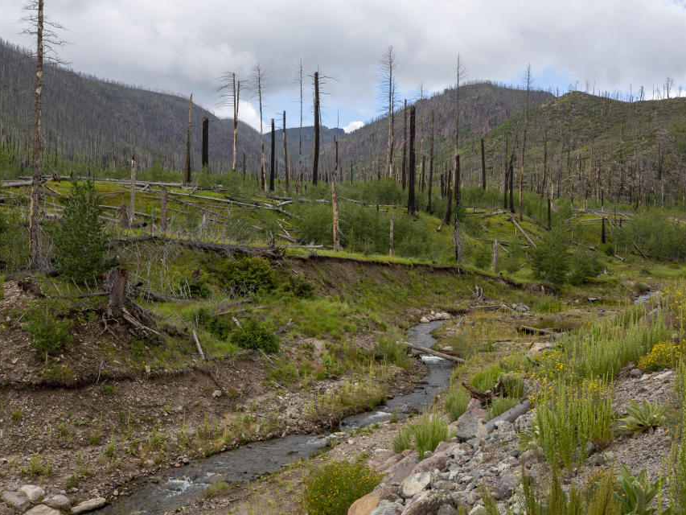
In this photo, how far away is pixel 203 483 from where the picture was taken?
8869 millimetres

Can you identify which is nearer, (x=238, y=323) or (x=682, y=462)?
(x=682, y=462)

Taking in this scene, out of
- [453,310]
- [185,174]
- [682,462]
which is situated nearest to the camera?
[682,462]

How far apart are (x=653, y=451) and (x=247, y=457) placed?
327 inches

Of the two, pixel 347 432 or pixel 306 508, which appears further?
pixel 347 432

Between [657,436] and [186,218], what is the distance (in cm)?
2654

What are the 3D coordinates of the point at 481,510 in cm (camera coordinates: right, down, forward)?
(135, 247, 421)

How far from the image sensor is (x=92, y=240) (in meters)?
12.5

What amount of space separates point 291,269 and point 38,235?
1070cm

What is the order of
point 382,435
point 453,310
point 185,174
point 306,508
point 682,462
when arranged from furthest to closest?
1. point 185,174
2. point 453,310
3. point 382,435
4. point 306,508
5. point 682,462

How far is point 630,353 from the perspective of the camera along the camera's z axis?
7668 mm

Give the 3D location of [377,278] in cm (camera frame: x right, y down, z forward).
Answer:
(214, 127, 2676)

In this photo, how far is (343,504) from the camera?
22.3 feet

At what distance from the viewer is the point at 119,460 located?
925 cm

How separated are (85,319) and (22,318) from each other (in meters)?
1.38

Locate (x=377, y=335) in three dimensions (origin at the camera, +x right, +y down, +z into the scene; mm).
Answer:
(1606, 3648, 20045)

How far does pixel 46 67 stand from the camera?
54.8 feet

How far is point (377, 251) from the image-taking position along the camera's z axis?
33810 mm

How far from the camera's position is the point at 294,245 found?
25.4 meters

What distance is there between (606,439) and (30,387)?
11.3 m

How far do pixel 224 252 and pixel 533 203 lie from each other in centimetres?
6022

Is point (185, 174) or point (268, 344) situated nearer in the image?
point (268, 344)

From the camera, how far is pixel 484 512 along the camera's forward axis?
4.12m
